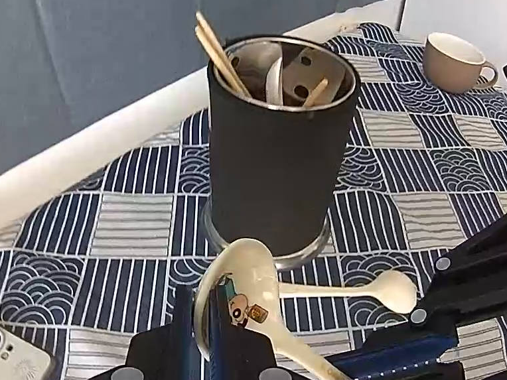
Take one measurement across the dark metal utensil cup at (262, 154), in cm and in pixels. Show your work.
Physical size ~ 9.7 cm
Opposite edges: (210, 154), (343, 156)
Size in pixels = sqrt((343 - 210)**2 + (156 - 154)**2) = 133 px
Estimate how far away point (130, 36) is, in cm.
43.5
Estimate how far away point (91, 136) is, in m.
0.477
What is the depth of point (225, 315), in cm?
10.4
